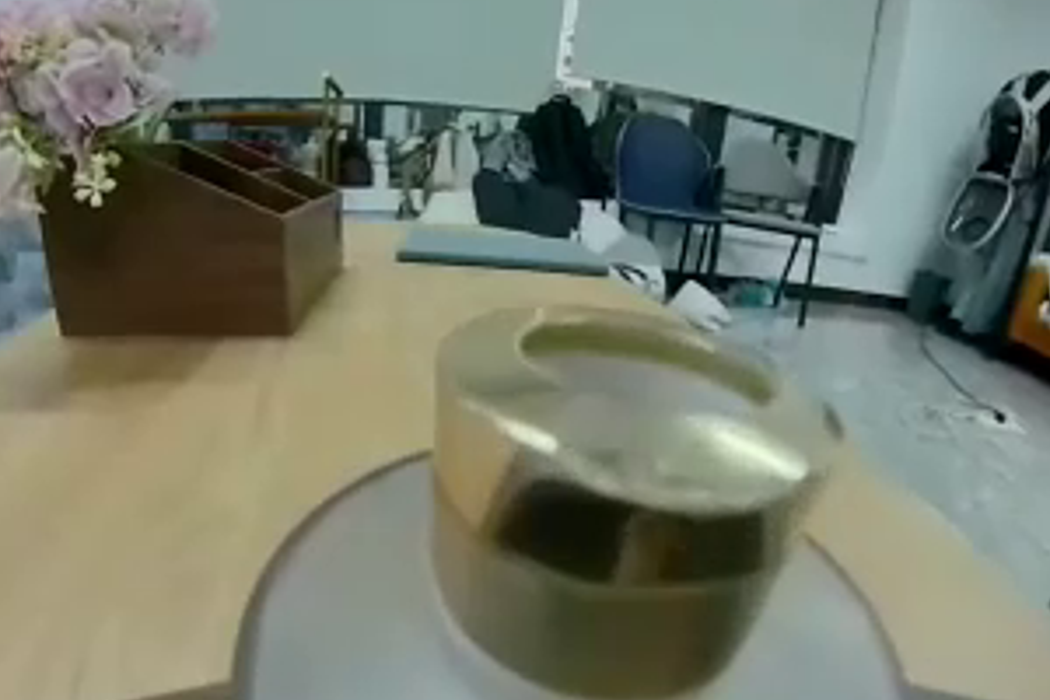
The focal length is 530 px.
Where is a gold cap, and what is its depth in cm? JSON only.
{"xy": [663, 551], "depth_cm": 6.2}
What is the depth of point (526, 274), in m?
0.481
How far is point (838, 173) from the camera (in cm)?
248.5
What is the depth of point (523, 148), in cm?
201.1
